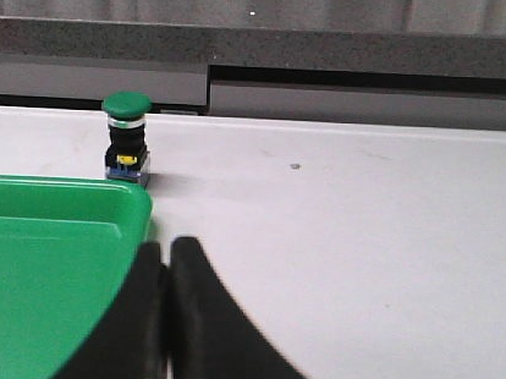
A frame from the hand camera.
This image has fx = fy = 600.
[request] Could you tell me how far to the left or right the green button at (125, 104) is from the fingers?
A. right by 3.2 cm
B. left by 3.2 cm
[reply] B.
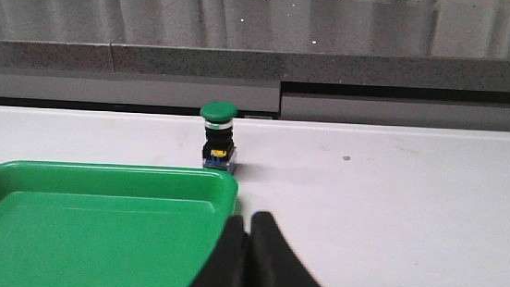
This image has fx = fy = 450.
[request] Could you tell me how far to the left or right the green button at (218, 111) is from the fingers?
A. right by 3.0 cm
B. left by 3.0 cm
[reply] B.
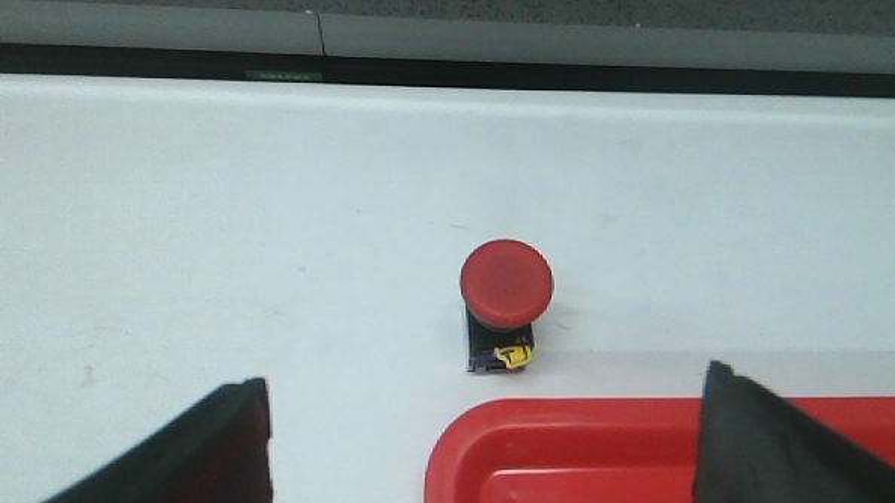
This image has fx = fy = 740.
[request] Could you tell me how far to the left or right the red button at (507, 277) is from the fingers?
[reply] right by 1.3 cm
